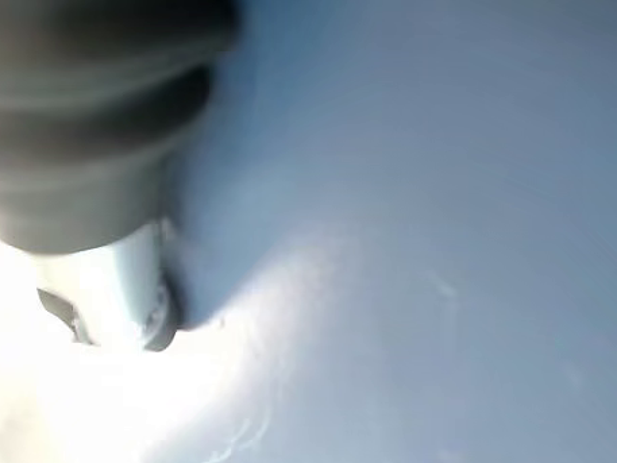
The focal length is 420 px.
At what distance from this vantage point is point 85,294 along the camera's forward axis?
0.144m

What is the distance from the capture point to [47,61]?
96 millimetres

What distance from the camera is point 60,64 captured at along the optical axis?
97mm

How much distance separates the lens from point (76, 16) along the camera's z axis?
97mm

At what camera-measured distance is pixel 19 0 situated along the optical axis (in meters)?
0.092

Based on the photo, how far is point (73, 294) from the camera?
5.71 inches

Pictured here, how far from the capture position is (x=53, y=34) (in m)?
0.096
